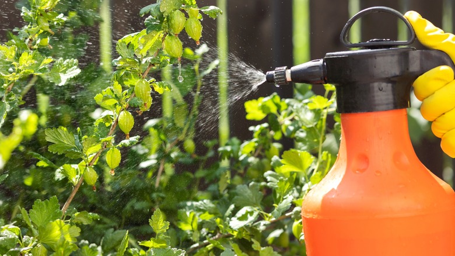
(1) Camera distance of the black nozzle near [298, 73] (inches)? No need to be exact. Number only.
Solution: 35
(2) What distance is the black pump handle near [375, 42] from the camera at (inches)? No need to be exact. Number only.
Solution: 35
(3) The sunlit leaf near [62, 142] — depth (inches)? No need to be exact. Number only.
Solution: 35
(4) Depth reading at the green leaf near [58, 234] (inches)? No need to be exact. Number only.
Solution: 33
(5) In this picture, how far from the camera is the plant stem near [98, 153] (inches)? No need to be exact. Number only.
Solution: 35
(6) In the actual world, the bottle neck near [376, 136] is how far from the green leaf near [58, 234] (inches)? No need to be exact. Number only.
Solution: 12
